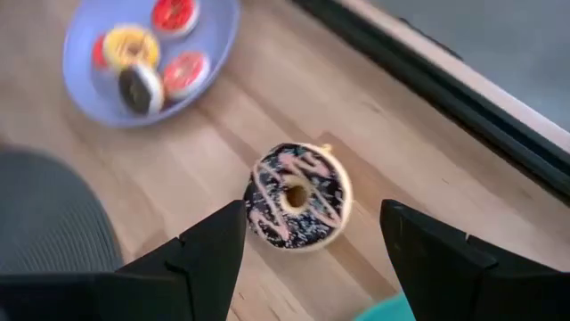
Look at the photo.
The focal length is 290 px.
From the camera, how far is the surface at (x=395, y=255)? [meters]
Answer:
Somewhere near 0.093 meters.
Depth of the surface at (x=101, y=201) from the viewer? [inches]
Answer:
Maybe 11.1 inches.
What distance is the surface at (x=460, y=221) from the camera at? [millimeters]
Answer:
That's 207 millimeters.
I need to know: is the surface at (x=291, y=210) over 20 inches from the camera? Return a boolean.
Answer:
False
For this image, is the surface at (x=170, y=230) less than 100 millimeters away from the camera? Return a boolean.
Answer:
False
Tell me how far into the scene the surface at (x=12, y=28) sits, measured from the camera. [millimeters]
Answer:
That's 377 millimeters.
